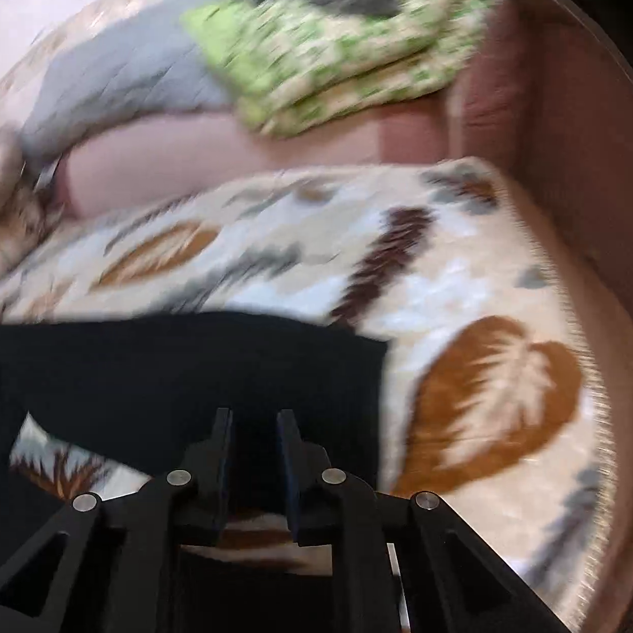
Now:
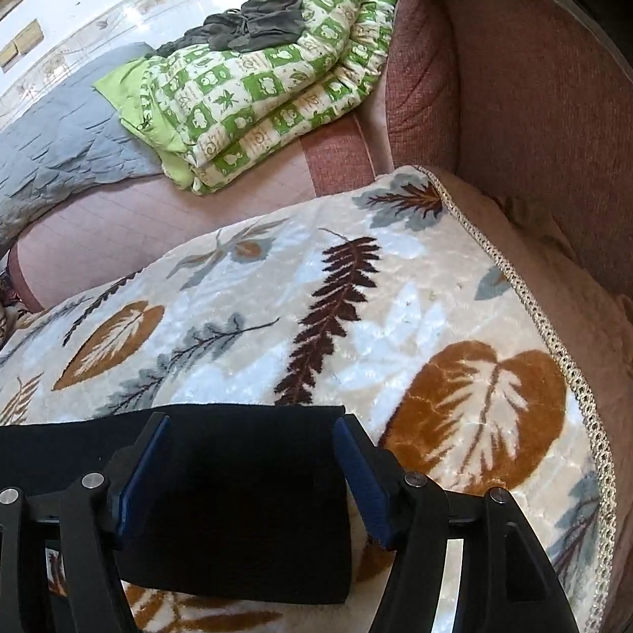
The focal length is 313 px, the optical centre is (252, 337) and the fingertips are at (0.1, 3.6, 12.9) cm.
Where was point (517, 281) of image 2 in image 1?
[556, 282]
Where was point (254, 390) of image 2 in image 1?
[310, 310]
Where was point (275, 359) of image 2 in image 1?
[331, 288]
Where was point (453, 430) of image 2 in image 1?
[484, 388]
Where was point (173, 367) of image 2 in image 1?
[224, 282]
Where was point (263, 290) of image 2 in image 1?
[321, 231]
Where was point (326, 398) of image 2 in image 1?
[375, 331]
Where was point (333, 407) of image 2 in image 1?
[381, 343]
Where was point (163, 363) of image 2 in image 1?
[213, 278]
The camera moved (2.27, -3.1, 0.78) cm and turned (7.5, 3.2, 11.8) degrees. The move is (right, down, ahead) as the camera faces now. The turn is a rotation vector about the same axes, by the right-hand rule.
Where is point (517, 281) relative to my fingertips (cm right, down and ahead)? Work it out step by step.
Match in image 1: (556, 282)
Lens distortion: too large to triangulate
Depth by eye ≈ 18.8 cm
Right of the camera ≈ 22.3 cm
Down from the camera ≈ -4.8 cm
From the fingertips = (right, down, depth) - fingertips = (22.3, -4.8, 18.8) - (0.1, 3.6, 12.9) = (22.2, -8.4, 5.9) cm
Between the fingers? no
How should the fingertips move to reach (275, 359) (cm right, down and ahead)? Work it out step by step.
Match in image 1: (331, 288)
Lens distortion: small
Without the rotation = (331, 288) rotated by (-7.5, -3.2, -11.8) degrees = (305, 317)
Shift in y = 317 - 359 = -42 px
Pixels from centre = 317 - 337 = -20 px
Depth = (focal length · move down - pixels from centre · move ahead) / shift = (313 · (-3.1) - (-20) · 0.78) / (-42) = (-970.3 - (-15.6)) / (-42) = -954.7 / (-42) = 22.7 cm
Right of the camera = (x - centre x) · depth / focal length = (275 - 252) · 22.7 / 313 = 1.7 cm
Down from the camera = (y - centre y) · depth / focal length = (359 - 337) · 22.7 / 313 = 1.6 cm
From the fingertips = (right, down, depth) - fingertips = (1.7, 1.6, 22.7) - (0.1, 3.6, 12.9) = (1.6, -2.0, 9.8) cm
Between the fingers? no
